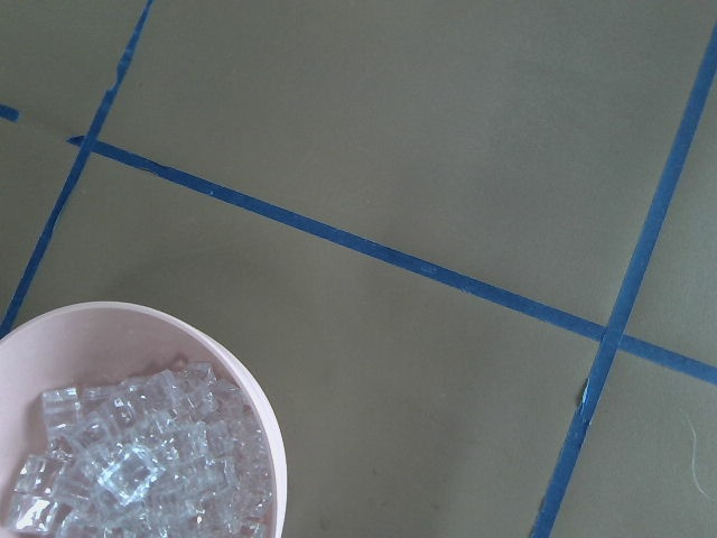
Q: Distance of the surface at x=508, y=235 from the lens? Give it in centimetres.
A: I'd estimate 34.2 cm.
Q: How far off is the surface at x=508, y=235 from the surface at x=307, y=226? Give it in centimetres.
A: Close to 13.7 cm.
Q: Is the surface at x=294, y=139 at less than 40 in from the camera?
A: yes
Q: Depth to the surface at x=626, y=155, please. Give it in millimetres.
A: Looks like 337 mm.
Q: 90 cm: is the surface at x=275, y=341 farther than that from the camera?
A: no
